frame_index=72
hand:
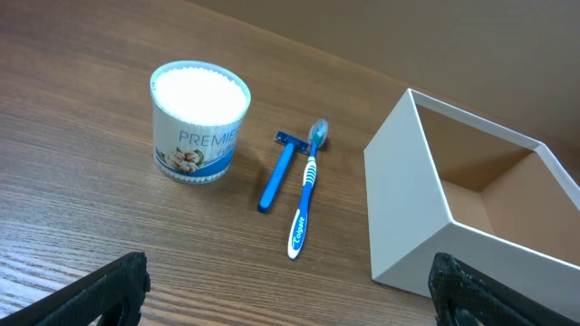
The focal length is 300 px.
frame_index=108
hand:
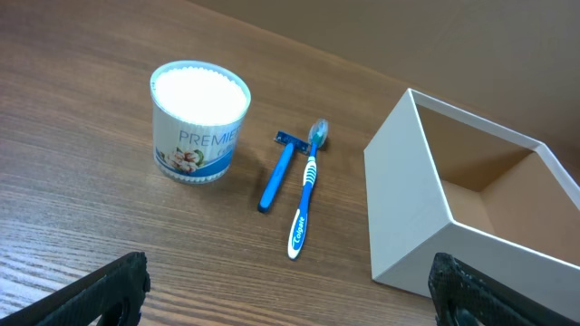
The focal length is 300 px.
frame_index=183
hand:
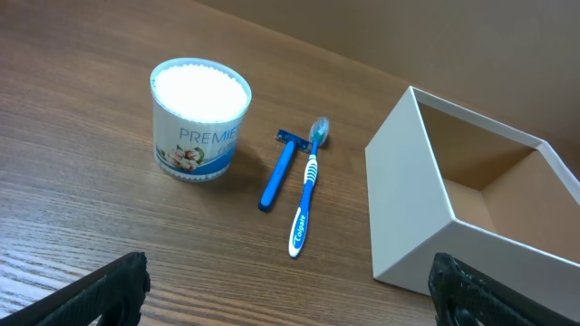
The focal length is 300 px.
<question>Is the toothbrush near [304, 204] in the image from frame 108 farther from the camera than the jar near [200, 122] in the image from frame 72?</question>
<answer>Yes.</answer>
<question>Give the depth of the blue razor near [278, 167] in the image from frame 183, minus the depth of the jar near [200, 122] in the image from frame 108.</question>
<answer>8.1 centimeters.</answer>
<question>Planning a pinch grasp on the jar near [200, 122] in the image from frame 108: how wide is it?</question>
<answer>7.0 centimeters.</answer>
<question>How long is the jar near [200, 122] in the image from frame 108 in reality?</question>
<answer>10.9 centimeters.</answer>
